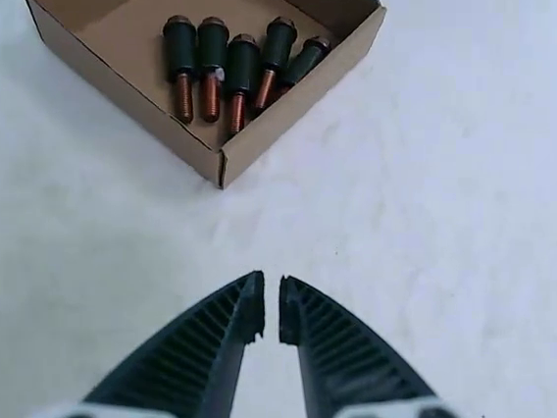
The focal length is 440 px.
Q: the spot at pixel (499, 329) vs the box seen at (97, 22), which is further away
Options: the spot at pixel (499, 329) | the box seen at (97, 22)
A: the box seen at (97, 22)
Q: Is distance camera to the spot at pixel (5, 279) smaller than 12 inches?
Options: No | Yes
A: Yes
Q: Is the spot at pixel (392, 318) nearer to the camera than the spot at pixel (374, 68), or the other way round?
Options: the spot at pixel (392, 318) | the spot at pixel (374, 68)
A: the spot at pixel (392, 318)
Q: Estimate the true distance between the spot at pixel (124, 275) and the box seen at (97, 22).
Options: 4.1 inches | 7.0 inches
A: 7.0 inches
